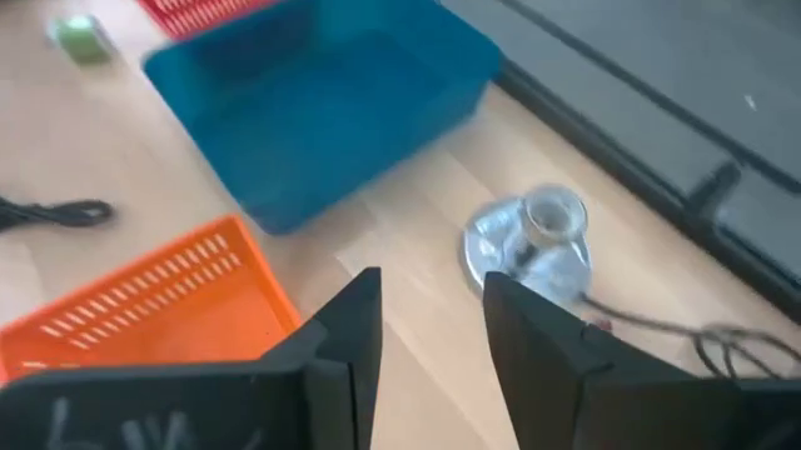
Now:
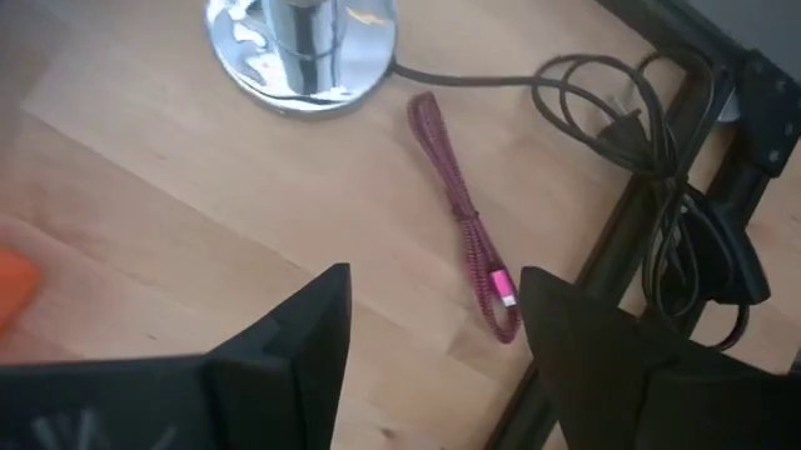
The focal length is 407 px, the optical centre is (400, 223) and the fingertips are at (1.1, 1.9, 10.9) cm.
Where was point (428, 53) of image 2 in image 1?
[610, 293]
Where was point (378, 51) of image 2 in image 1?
[574, 283]
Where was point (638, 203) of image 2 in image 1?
out of view
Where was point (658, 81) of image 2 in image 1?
out of view
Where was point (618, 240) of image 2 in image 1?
out of view
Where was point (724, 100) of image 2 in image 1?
out of view
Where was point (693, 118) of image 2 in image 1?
out of view
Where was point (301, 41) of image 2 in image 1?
[524, 263]
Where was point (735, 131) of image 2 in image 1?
out of view
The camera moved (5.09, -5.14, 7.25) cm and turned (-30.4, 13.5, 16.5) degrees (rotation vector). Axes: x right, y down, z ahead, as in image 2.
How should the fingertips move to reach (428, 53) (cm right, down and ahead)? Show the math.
In image 1: (610, 293)
Lens distortion: small
With the camera's turn undone = (610, 293) rotated by (30.4, -13.5, -16.5) degrees = (491, 24)
Shift in x = 491 - 428 = 63 px
Pixels from centre = 491 - 400 = 91 px
Depth = (focal length × move right - pixels from centre × move ahead) / shift = (407 × 5.09 - 91 × 7.25) / 63 = (2071.63 - 659.75) / 63 = 1411.88 / 63 = 22.4 cm
Right of the camera = (x - centre x) × depth / focal length = (428 - 400) × 22.4 / 407 = 1.5 cm
Down from the camera = (y - centre y) × depth / focal length = (53 - 223) × 22.4 / 407 = -9.4 cm
From the fingertips = (right, down, depth) - fingertips = (1.5, -9.4, 22.4) - (1.1, 1.9, 10.9) = (0.4, -11.3, 11.5) cm
Between the fingers? no
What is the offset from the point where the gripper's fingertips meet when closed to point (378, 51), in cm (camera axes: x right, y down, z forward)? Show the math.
In image 1: (574, 283)
Lens distortion: small
With the camera's turn undone = (574, 283) rotated by (30.4, -13.5, -16.5) degrees = (457, 23)
Shift in x = 457 - 378 = 79 px
Pixels from centre = 457 - 400 = 57 px
Depth = (focal length × move right - pixels from centre × move ahead) / shift = (407 × 5.09 - 57 × 7.25) / 79 = (2071.63 - 413.25) / 79 = 1658.38 / 79 = 21.0 cm
Right of the camera = (x - centre x) × depth / focal length = (378 - 400) × 21.0 / 407 = -1.1 cm
Down from the camera = (y - centre y) × depth / focal length = (51 - 223) × 21.0 / 407 = -8.9 cm
From the fingertips = (right, down, depth) - fingertips = (-1.1, -8.9, 21.0) - (1.1, 1.9, 10.9) = (-2.2, -10.8, 10.1) cm
Between the fingers? no
